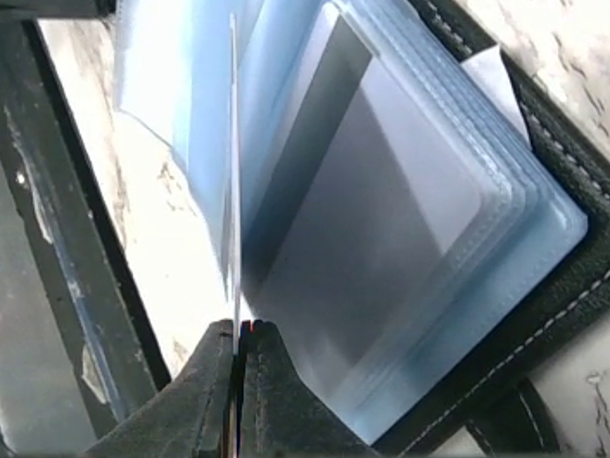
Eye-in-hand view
* **the grey credit card at (x=384, y=201) depth value:** 130 mm
* **the spot at pixel (x=431, y=408) range from camera:** 140 mm
* **deeper of the spot at pixel (x=228, y=363) and the spot at pixel (x=19, y=9):** the spot at pixel (x=19, y=9)
* **camera proximity the spot at pixel (x=203, y=275) vs the spot at pixel (x=268, y=381):** the spot at pixel (x=268, y=381)
* **real distance the grey credit card at (x=384, y=201) to the spot at pixel (x=431, y=408):** 45 mm
